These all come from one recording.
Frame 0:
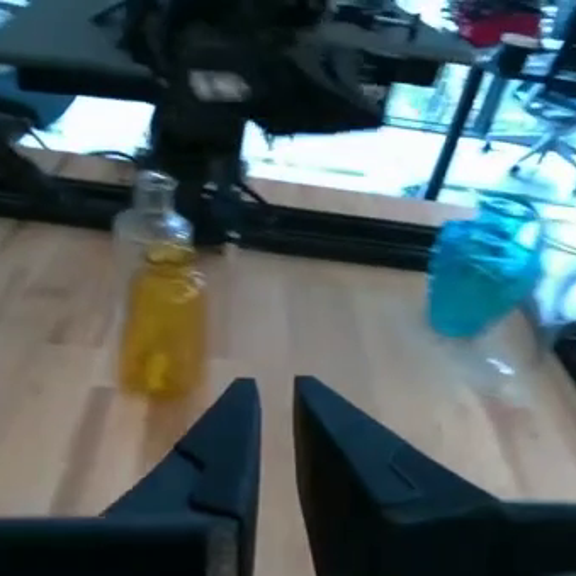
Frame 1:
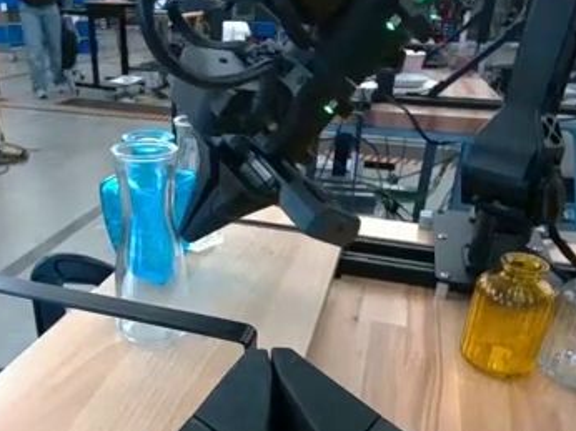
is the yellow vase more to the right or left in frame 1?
right
